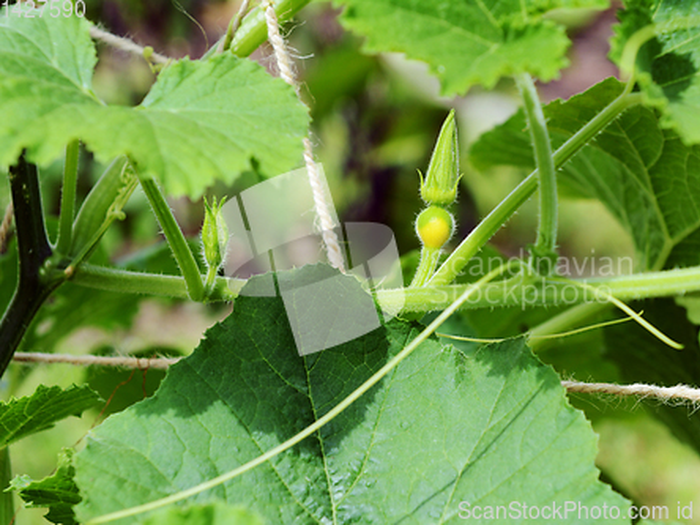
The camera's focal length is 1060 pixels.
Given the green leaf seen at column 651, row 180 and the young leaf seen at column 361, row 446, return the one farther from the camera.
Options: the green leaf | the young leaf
the green leaf
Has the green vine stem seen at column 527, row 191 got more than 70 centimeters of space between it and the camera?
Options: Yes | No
No
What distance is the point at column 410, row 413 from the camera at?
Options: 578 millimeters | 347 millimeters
347 millimeters
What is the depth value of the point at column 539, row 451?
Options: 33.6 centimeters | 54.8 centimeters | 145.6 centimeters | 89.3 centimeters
33.6 centimeters
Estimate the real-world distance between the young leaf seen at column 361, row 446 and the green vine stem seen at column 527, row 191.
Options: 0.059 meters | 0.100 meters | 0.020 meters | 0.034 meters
0.100 meters
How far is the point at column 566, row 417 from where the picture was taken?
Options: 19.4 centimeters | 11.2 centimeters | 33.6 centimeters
33.6 centimeters
